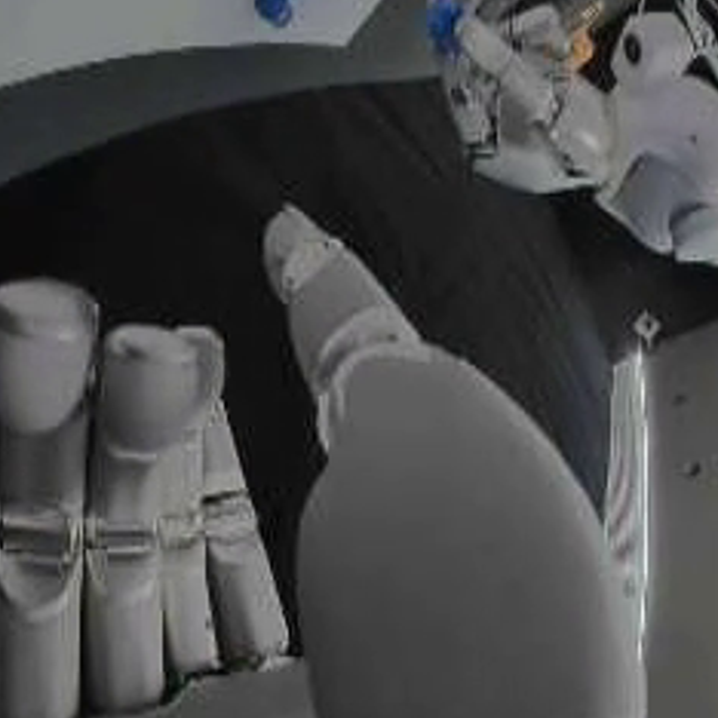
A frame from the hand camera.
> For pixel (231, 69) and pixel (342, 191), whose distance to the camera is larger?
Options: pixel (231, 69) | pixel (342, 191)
pixel (342, 191)
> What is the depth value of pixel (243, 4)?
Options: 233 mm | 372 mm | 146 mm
233 mm
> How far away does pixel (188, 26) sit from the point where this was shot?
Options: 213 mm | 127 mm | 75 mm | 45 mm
213 mm
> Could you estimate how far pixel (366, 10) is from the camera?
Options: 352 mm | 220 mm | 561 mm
352 mm
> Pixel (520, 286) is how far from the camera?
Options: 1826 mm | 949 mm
1826 mm
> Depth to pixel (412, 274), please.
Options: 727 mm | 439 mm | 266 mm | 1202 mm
1202 mm
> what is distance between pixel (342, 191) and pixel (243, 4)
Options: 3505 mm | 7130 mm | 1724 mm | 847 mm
847 mm
